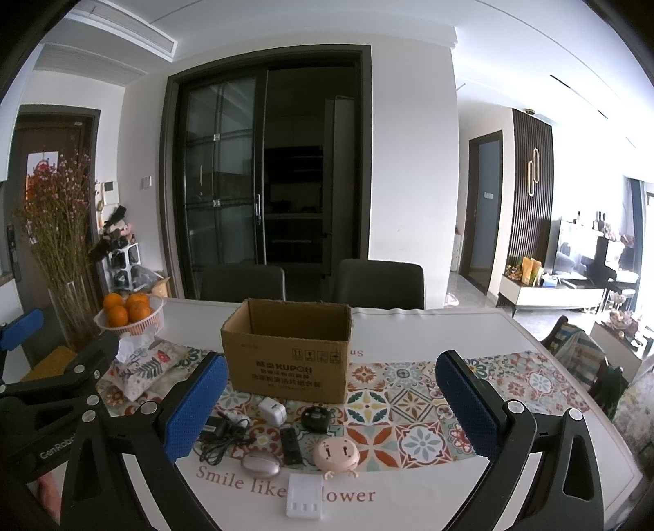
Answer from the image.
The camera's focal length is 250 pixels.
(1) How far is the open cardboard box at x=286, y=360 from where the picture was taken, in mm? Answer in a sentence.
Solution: Looking through the camera, the open cardboard box at x=286, y=360 is about 422 millimeters away.
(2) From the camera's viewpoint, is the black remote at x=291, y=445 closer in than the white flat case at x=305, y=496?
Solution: no
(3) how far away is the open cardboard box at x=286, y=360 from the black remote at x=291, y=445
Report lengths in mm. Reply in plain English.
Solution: Straight-line distance, the black remote at x=291, y=445 to the open cardboard box at x=286, y=360: 153 millimeters.
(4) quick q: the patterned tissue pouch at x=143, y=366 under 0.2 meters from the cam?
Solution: no
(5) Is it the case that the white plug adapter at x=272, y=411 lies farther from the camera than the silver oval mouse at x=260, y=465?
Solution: yes
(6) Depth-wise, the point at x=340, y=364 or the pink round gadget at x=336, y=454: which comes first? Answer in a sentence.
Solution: Comparing the point at x=340, y=364 with the pink round gadget at x=336, y=454, the nearer to the camera is the pink round gadget at x=336, y=454.
